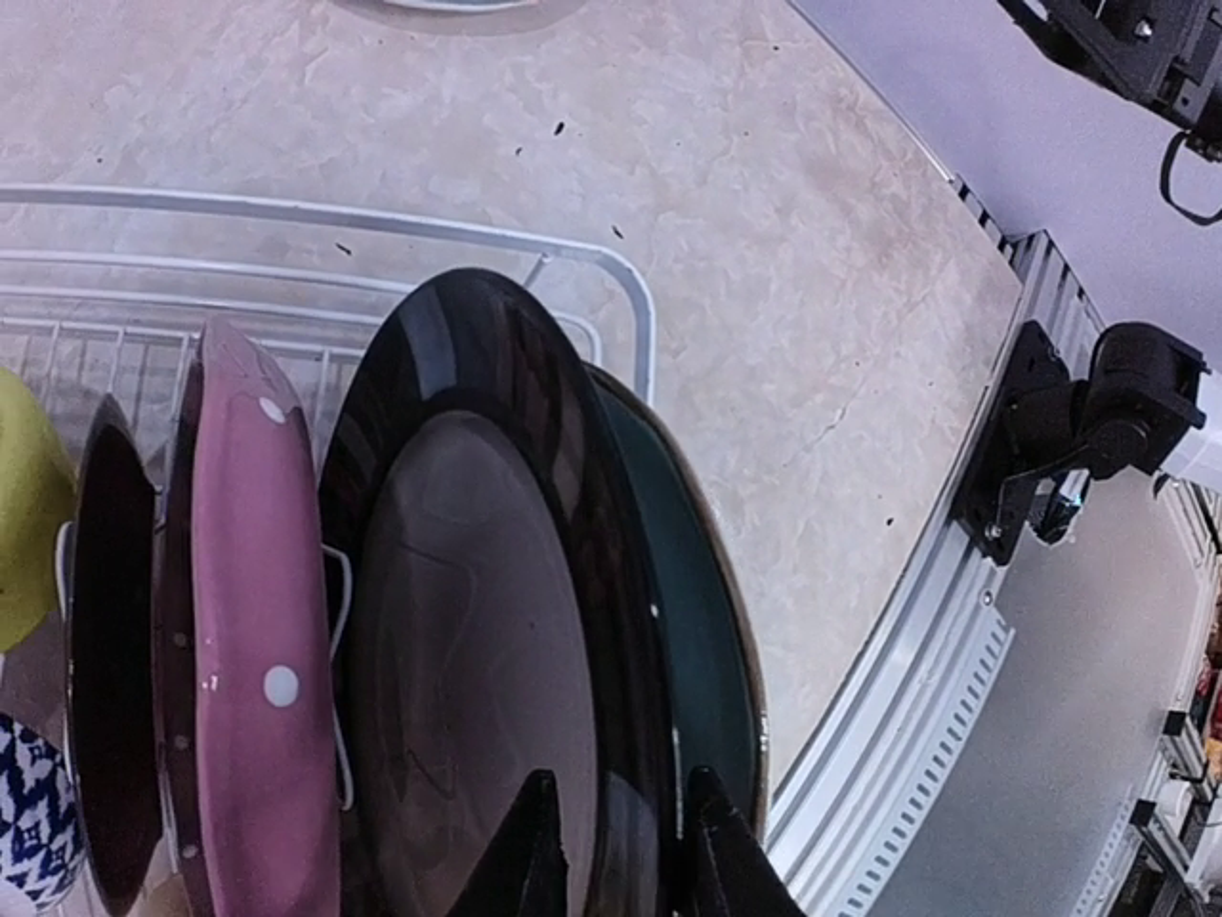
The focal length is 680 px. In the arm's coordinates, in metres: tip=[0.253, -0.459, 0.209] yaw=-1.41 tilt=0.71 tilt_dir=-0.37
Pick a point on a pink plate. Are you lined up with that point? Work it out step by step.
Pink plate: pixel (264, 740)
Where the gripper would land if lowered straight down: (621, 793)
Offset right in the picture ≈ -0.052 m
Offset up in the picture ≈ 0.008 m
Picture right, in the arm's axes = (cos(yaw), sin(yaw)) = (cos(-1.41), sin(-1.41)) = (0.160, -0.987)
Picture up, in the arm's axes = (-sin(yaw), cos(yaw)) = (0.987, 0.160)
Move = offset right * picture right + offset up * picture up = -0.052 * (0.160, -0.987) + 0.008 * (0.987, 0.160) = (0.000, 0.053) m
Target = tip + move = (0.253, -0.459) + (0.000, 0.053) = (0.253, -0.406) m
Distance to move = sqrt(0.000^2 + 0.053^2) = 0.053 m
Lined up (within 0.02 m)? 0.053 >= 0.02, so no
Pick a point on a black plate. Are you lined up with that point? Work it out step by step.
Black plate: pixel (111, 749)
Where the gripper would land if lowered straight down: (621, 793)
Offset right in the picture ≈ -0.094 m
Offset up in the picture ≈ -0.007 m (as if seen from straight overhead; perspective puts the point's pixel above the landing spot)
Picture right, in the arm's axes = (cos(yaw), sin(yaw)) = (cos(-1.41), sin(-1.41)) = (0.160, -0.987)
Picture up, in the arm's axes = (-sin(yaw), cos(yaw)) = (0.987, 0.160)
Move = offset right * picture right + offset up * picture up = -0.094 * (0.160, -0.987) + (-0.007) * (0.987, 0.160) = (-0.022, 0.092) m
Target = tip + move = (0.253, -0.459) + (-0.022, 0.092) = (0.231, -0.367) m
Distance to move = sqrt((-0.022)^2 + 0.092^2) = 0.095 m
Lined up (within 0.02 m)? 0.095 >= 0.02, so no
